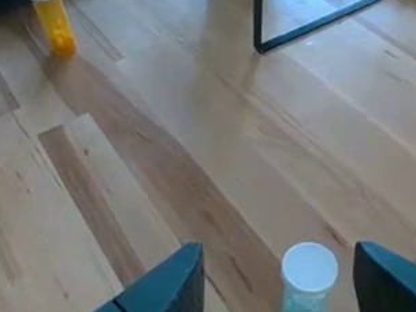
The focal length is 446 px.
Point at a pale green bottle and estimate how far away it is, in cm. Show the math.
Pixel: (307, 285)
Opposite edges: (284, 289), (333, 289)
Apparent size = 333 - 284 = 49 px
Actual size ~ 2.3 cm
Depth = focal length * actual size / apparent size = 446 * 2.3 / 49 = 20.9 cm
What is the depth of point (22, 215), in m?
0.304
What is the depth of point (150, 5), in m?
0.466
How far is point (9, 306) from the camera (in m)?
0.264
